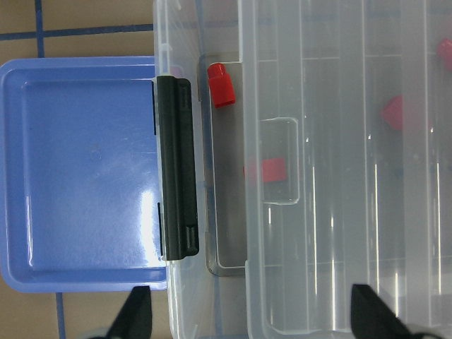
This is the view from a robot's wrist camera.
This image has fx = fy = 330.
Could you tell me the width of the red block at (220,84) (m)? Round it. About 0.03 metres
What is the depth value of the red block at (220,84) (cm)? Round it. About 45 centimetres
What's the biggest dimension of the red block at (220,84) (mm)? About 59 millimetres
